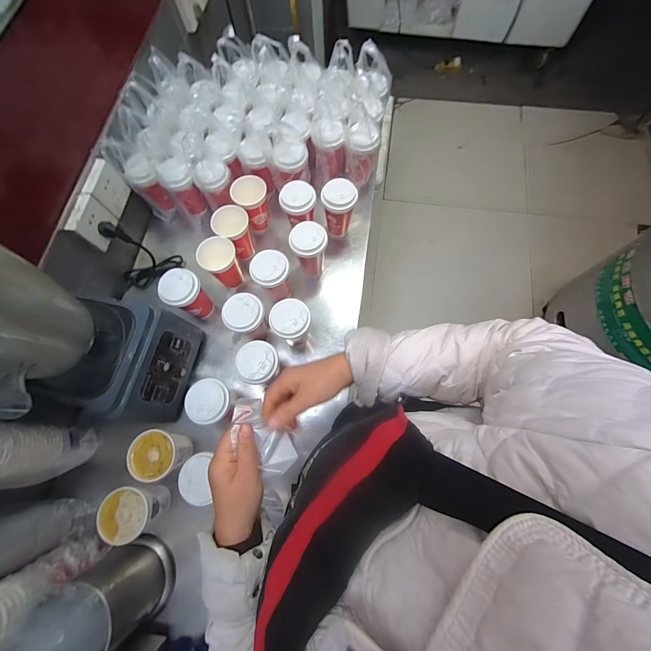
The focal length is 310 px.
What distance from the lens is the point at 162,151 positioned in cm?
70.1

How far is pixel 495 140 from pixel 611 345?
169.7cm

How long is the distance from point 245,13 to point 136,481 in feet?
5.739

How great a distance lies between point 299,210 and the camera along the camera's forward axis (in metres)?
0.714

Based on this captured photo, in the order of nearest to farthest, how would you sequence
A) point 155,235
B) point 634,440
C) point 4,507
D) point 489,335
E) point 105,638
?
point 634,440 < point 489,335 < point 105,638 < point 4,507 < point 155,235

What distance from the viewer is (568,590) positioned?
10.8cm

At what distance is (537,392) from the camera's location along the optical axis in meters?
0.204

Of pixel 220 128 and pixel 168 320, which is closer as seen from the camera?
pixel 168 320

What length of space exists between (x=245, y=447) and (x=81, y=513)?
55.7 cm

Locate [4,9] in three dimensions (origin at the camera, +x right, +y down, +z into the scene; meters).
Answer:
(-0.503, -0.495, 0.491)

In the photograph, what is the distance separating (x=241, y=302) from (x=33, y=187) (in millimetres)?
636

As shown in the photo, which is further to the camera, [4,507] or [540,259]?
[540,259]

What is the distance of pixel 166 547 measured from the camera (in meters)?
0.636

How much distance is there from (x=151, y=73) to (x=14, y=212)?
46.8 cm

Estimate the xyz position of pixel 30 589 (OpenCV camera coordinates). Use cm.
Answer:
(-43.7, 39.0, 46.4)

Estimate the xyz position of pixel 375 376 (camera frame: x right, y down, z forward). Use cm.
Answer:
(5.8, 5.8, 35.8)

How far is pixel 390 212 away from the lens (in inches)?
76.62

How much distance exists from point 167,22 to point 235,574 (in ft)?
4.114

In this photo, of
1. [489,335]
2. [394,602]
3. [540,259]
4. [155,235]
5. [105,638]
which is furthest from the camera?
[540,259]

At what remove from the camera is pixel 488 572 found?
126 mm

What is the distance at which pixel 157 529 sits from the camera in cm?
63.6

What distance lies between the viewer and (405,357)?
355mm

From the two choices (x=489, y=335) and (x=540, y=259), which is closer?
(x=489, y=335)
